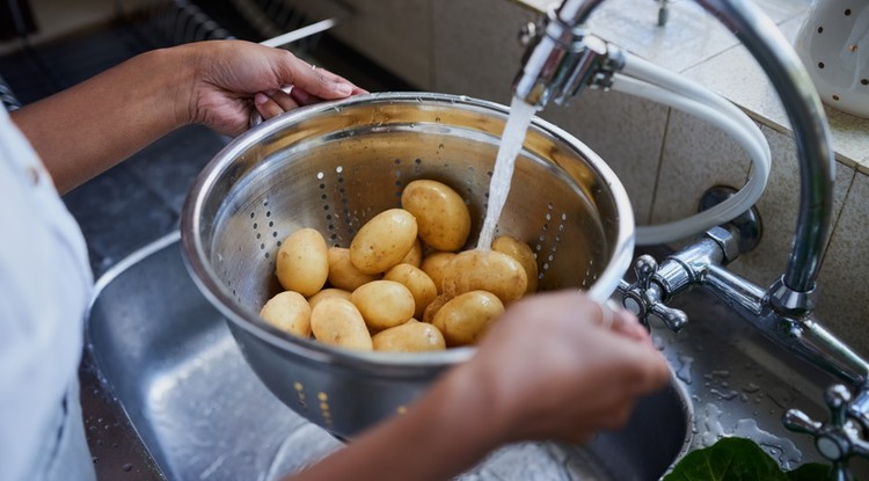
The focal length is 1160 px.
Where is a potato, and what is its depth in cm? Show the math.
Location: (486, 275)
Endpoints: (444, 270), (527, 279)
Span in pixels = sqrt((527 - 444)**2 + (279 - 270)**2) = 83 px
True span ~ 5.3 cm
Distance from the camera = focal length * true span / span in pixels = 1160 * 5.3 / 83 = 74.1 cm
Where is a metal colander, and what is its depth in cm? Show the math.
Location: (362, 187)
Endpoints: (191, 270), (615, 176)
Span in pixels = sqrt((615 - 191)**2 + (270 - 176)**2) = 434 px
True span ~ 28.2 cm
Distance from the camera = focal length * true span / span in pixels = 1160 * 28.2 / 434 = 75.4 cm
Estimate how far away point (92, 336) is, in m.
0.916
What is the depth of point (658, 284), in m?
0.771
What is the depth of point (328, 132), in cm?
77.6
